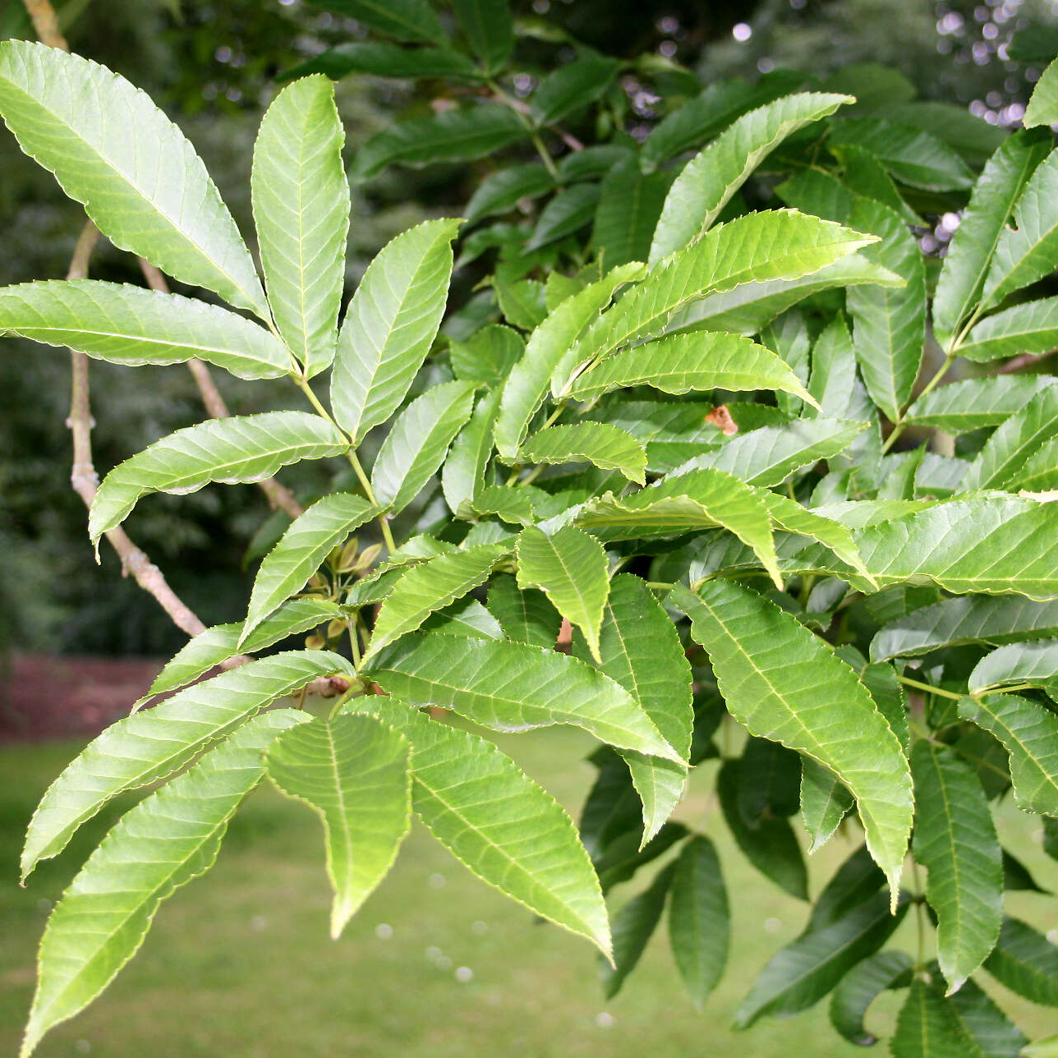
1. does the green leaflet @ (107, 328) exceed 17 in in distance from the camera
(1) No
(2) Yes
1
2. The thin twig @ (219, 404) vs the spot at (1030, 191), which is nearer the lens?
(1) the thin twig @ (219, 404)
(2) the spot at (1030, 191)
2
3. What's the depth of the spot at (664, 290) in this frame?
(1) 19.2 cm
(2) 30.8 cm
2
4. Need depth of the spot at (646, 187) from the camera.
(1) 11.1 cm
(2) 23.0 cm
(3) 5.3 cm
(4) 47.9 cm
4
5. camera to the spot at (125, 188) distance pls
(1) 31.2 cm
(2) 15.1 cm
1
